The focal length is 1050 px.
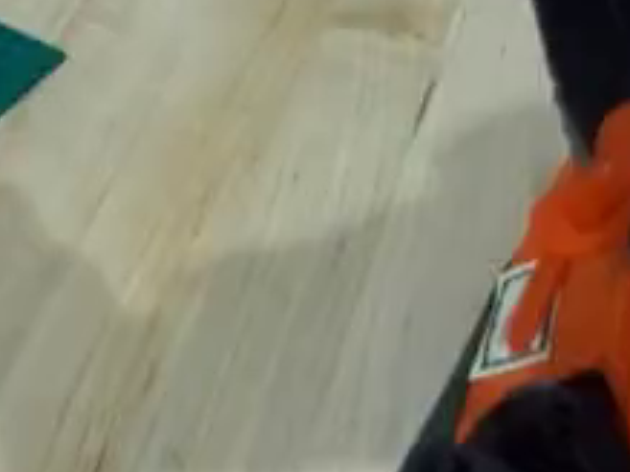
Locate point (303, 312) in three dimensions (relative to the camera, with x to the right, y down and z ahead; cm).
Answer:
(-0.3, 2.4, 32.6)

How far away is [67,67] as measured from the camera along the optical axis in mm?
393

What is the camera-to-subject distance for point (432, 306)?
32.8cm

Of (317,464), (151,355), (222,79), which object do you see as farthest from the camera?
(222,79)

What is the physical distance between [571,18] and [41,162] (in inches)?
9.31

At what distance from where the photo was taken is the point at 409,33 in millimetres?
408

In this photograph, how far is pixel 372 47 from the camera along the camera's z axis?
40.3 cm

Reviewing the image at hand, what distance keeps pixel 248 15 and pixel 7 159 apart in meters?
0.109

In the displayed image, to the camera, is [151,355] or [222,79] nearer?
[151,355]

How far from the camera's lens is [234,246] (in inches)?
13.47

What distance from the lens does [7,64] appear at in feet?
1.278

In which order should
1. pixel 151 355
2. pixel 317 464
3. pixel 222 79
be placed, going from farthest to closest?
1. pixel 222 79
2. pixel 151 355
3. pixel 317 464

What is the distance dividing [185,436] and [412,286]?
87 mm

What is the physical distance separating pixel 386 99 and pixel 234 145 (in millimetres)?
59

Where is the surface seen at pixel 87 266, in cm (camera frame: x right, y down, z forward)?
(-7.1, 1.0, 33.6)

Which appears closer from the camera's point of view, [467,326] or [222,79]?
[467,326]

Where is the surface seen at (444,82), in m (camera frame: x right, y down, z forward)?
(0.048, -0.056, 0.391)

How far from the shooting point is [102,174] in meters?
0.361

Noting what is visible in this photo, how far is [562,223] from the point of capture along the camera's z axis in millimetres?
192

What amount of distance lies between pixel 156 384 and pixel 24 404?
0.037 metres

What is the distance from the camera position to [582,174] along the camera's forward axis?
0.618 ft

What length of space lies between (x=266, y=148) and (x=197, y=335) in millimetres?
80
